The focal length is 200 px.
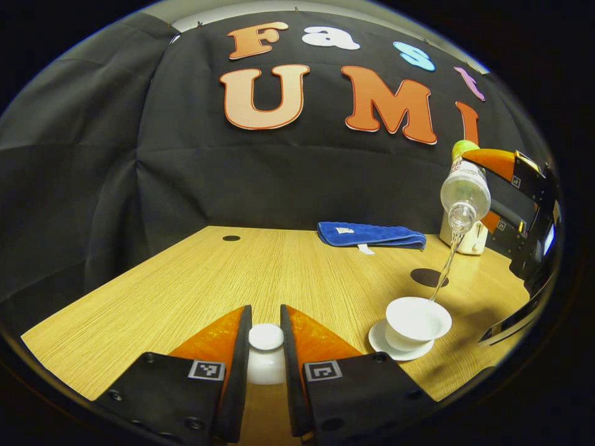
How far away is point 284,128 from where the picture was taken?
1.914ft

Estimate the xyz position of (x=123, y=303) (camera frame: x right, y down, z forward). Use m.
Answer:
(-0.258, 0.141, 0.189)

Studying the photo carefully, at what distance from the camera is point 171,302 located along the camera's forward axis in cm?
23.1

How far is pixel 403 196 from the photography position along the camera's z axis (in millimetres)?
662

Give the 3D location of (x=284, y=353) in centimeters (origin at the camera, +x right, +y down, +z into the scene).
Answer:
(-0.4, 8.3, 8.9)

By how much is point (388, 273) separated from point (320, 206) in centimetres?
36.9

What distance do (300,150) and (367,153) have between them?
0.769 ft

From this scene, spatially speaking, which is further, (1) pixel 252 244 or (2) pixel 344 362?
(1) pixel 252 244

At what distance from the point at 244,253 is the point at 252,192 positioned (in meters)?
0.28

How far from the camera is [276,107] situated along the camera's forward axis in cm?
56.1

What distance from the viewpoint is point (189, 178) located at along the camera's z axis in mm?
611

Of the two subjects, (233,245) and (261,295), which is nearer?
(261,295)

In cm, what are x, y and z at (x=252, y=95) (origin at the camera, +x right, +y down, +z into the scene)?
(-13.0, -49.9, 53.7)

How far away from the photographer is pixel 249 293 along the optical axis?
11.68 inches

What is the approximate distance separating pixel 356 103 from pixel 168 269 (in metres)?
0.78

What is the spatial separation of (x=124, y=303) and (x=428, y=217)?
0.96m

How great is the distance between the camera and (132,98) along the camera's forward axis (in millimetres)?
386

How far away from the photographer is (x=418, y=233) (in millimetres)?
576

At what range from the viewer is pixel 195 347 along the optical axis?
7.4 cm

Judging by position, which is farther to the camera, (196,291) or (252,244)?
(252,244)

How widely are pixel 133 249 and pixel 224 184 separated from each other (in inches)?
17.90

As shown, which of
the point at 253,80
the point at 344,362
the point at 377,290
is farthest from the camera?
the point at 253,80

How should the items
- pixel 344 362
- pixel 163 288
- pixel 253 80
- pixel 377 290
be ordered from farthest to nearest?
pixel 253 80 → pixel 377 290 → pixel 163 288 → pixel 344 362
